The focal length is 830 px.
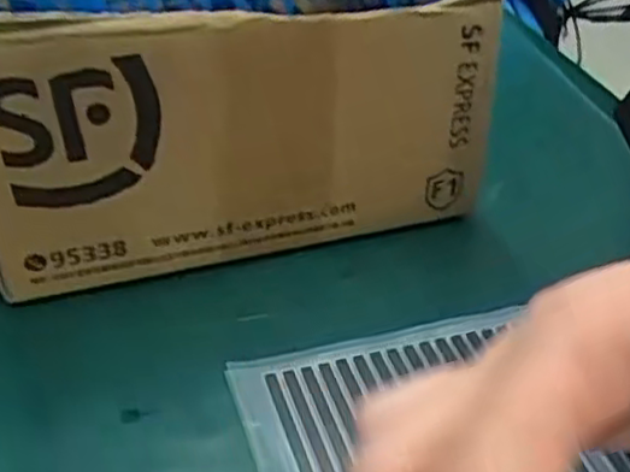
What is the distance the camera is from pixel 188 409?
283mm

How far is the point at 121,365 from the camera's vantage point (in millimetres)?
298

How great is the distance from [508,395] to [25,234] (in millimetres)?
214

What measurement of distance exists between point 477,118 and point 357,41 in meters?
0.069

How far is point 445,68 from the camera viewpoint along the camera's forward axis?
12.69 inches

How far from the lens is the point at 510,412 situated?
14.7cm

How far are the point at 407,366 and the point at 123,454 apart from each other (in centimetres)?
10.4

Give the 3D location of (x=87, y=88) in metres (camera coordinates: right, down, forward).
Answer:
(-0.072, -0.046, 0.286)

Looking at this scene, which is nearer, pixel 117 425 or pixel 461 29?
pixel 117 425

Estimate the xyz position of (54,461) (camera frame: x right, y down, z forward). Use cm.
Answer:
(-7.9, 6.9, 26.0)

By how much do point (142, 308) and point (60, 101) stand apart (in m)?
0.082

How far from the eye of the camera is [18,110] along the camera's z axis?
28.6 cm

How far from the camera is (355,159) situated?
336 mm

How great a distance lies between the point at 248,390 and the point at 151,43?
0.118 m

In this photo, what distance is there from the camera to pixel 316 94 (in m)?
0.312

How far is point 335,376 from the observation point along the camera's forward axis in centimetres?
29.6

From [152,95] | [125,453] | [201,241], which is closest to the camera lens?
[125,453]

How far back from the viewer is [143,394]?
0.942 ft

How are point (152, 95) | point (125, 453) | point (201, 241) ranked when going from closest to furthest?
point (125, 453) → point (152, 95) → point (201, 241)

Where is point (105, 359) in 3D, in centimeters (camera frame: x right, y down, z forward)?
(-7.3, 4.4, 30.0)

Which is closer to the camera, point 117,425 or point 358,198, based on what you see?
point 117,425

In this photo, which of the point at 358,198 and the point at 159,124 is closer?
the point at 159,124
